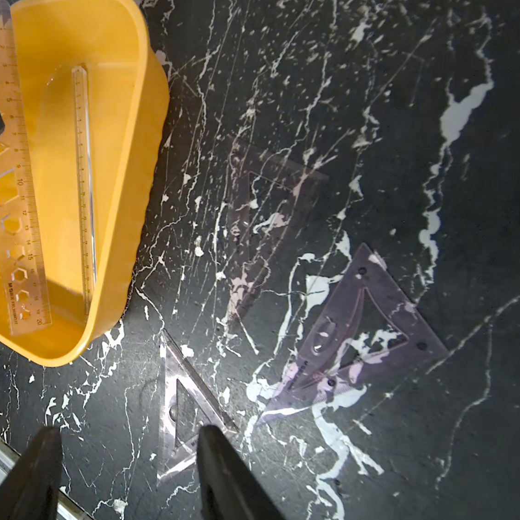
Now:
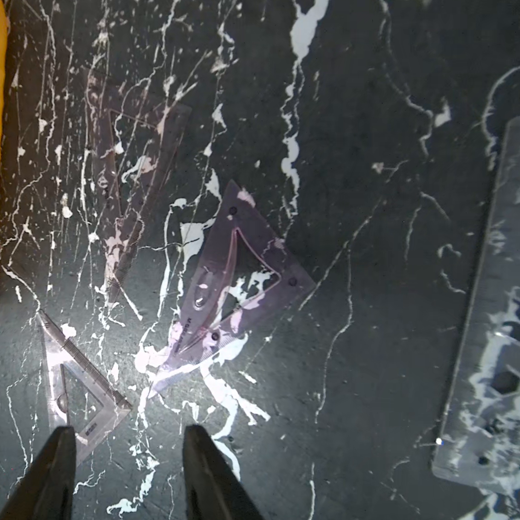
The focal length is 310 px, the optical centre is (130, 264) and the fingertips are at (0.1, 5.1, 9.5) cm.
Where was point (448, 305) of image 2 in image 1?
out of view
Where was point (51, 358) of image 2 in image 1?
[169, 371]
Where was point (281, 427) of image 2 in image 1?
[395, 484]
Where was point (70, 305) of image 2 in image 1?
[192, 330]
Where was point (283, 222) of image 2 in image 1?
[416, 288]
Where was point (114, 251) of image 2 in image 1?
[238, 290]
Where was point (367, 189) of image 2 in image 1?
[518, 270]
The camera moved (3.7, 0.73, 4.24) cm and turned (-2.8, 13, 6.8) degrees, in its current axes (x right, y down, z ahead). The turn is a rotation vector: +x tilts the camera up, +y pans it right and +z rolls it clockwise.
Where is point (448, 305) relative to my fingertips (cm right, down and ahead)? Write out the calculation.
Match in image 1: out of view, so can't triangulate
Depth by eye ≈ 14.6 cm
Right of the camera ≈ 15.1 cm
Down from the camera ≈ 1.8 cm
Offset = (right, down, depth) − fingertips = (15.1, 1.8, 14.6) − (0.1, 5.1, 9.5) = (15.0, -3.3, 5.1) cm
Is that point where the fingertips would close? no
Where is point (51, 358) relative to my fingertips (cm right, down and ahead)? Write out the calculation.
Match in image 1: (169, 371)
Lens distortion: small
With the camera's turn undone = (169, 371) rotated by (2.8, -13, -6.8) degrees = (110, 353)
Disparity in x = 110 − 51 = 59 px
Pixels from centre = 110 − 130 = -20 px
Depth = (focal length × move right − pixels from centre × move ahead) ÷ disparity = (310 × 3.7 − (-20) × 4.24) ÷ 59 = (1147 − (-84.8)) ÷ 59 = 1231.8 ÷ 59 = 20.9 cm
Right of the camera ≈ -5.3 cm
Down from the camera ≈ 5.8 cm
Offset = (right, down, depth) − fingertips = (-5.3, 5.8, 20.9) − (0.1, 5.1, 9.5) = (-5.4, 0.7, 11.4) cm
Is that point where the fingertips would close? no
